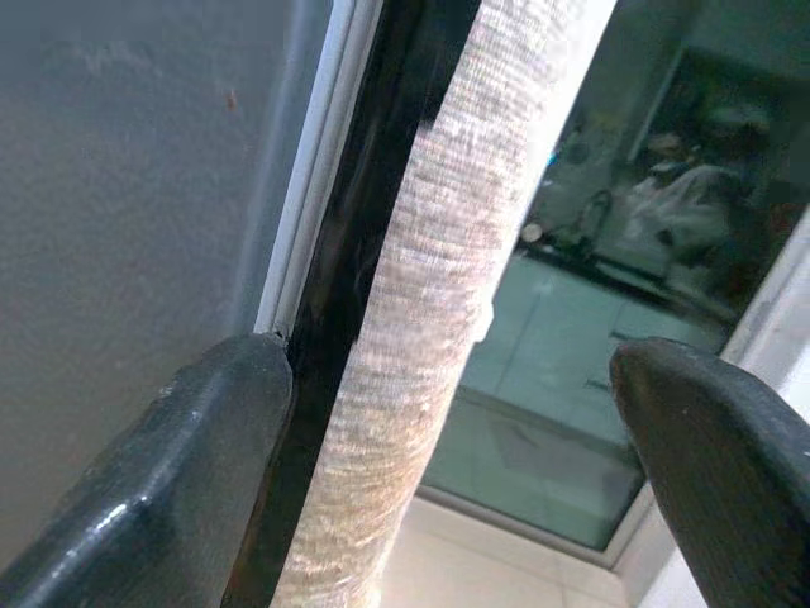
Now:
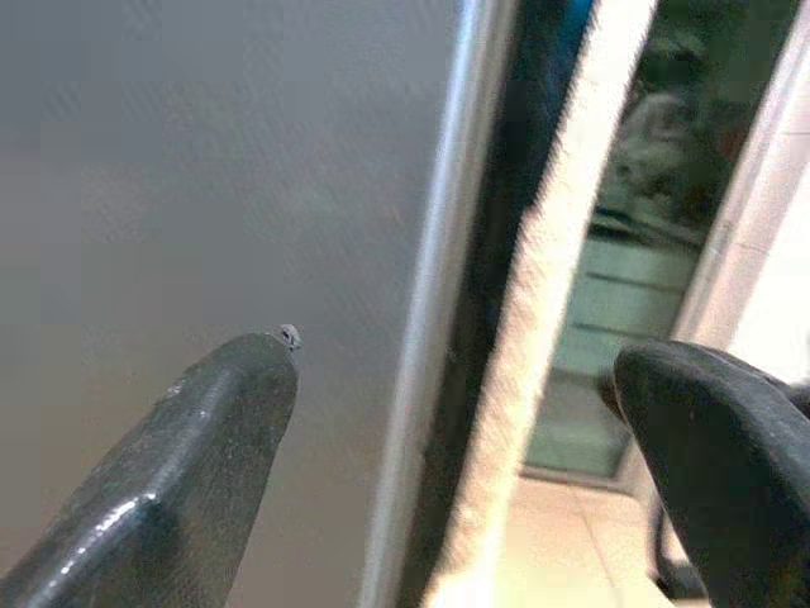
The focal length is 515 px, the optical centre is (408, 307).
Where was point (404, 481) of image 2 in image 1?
hidden
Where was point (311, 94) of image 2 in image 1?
out of view
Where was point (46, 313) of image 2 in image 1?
out of view
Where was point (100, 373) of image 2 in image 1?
out of view
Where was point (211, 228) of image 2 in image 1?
out of view
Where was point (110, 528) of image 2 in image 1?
on the gripper
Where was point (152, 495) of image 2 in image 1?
on the gripper
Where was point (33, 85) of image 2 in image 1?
out of view
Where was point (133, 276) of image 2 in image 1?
out of view
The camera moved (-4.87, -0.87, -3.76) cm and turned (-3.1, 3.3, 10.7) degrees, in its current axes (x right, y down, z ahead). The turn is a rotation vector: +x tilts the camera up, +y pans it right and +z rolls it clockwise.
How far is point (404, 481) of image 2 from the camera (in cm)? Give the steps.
In image 1: hidden, so can't triangulate
Depth by eye ≈ 18.2 cm
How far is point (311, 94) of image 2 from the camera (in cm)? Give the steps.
In image 1: out of view, so can't triangulate
Depth by eye ≈ 13.7 cm
